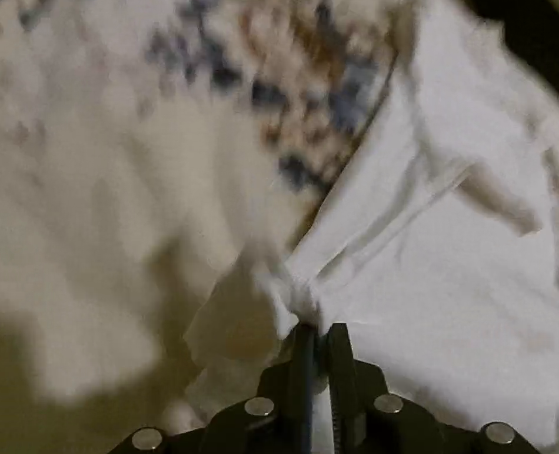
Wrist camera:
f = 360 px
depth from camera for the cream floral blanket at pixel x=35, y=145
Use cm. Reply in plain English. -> The cream floral blanket at pixel x=35, y=145 appears at a camera distance of 15.3 cm.
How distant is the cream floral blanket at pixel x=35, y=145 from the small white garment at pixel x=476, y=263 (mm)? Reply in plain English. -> The cream floral blanket at pixel x=35, y=145 lies at a distance from the small white garment at pixel x=476, y=263 of about 267 mm.
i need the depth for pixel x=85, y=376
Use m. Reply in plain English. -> Looking through the camera, pixel x=85, y=376 is about 0.138 m away.
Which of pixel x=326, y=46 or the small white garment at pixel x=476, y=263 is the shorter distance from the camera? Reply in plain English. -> From the camera's viewpoint, the closer of pixel x=326, y=46 and the small white garment at pixel x=476, y=263 is the small white garment at pixel x=476, y=263.
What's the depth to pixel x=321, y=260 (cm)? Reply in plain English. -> The camera is separated from pixel x=321, y=260 by 17.9 cm.
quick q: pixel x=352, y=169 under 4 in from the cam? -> No
